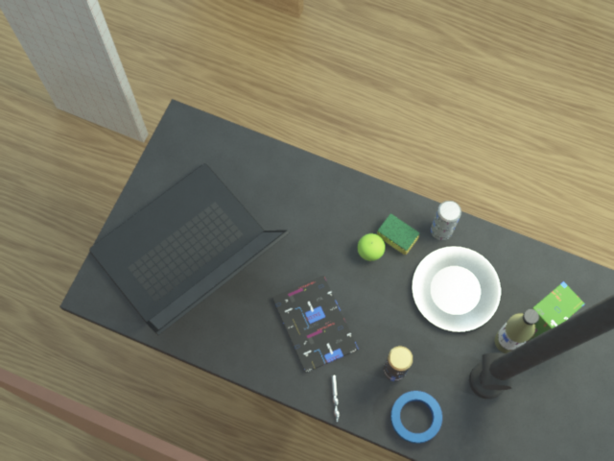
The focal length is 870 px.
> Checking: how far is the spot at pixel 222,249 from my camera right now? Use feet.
7
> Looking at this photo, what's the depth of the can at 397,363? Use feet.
6
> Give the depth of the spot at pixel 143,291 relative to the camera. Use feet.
7
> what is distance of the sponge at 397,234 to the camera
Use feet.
7
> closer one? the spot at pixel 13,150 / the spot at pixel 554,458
spot at pixel 554,458
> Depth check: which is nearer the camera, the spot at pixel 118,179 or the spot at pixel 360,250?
spot at pixel 360,250
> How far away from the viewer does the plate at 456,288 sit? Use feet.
7
